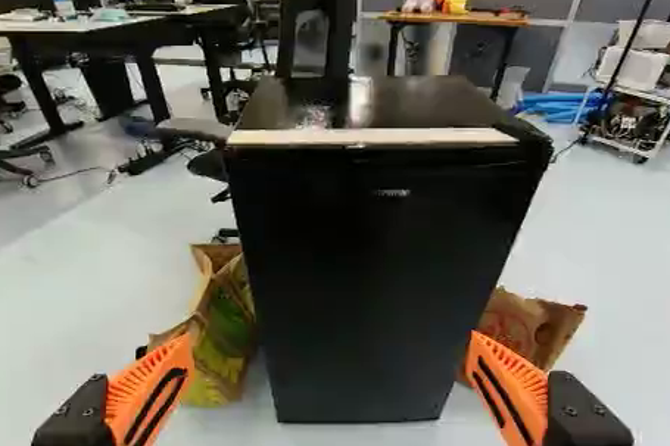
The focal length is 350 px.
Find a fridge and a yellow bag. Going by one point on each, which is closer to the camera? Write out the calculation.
Fridge: at (371, 340), depth ≈ 74.2 cm
Yellow bag: at (221, 340), depth ≈ 103.5 cm
Compare the depths: 74.2 < 103.5
Answer: fridge
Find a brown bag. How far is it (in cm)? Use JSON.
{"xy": [533, 324], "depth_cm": 94.6}
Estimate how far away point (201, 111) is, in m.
3.077
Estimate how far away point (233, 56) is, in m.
2.919
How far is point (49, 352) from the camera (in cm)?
117.2
